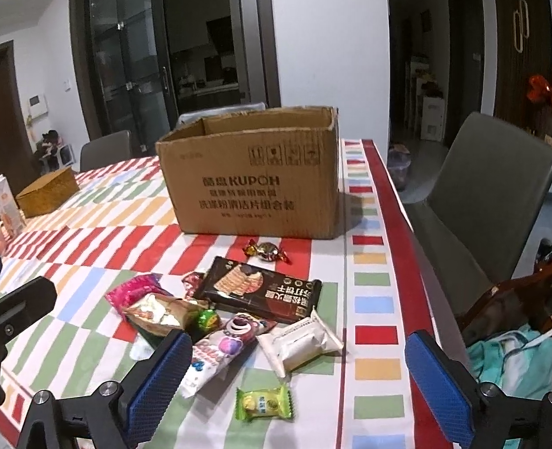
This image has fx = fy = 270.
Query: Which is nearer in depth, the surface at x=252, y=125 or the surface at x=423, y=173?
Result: surface at x=252, y=125
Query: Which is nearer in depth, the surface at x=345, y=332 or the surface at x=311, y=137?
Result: surface at x=345, y=332
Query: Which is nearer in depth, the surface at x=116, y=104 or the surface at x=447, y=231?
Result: surface at x=447, y=231
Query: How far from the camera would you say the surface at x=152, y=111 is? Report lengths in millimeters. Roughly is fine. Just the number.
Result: 1724
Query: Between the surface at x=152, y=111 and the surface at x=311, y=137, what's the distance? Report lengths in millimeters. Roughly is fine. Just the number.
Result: 1866
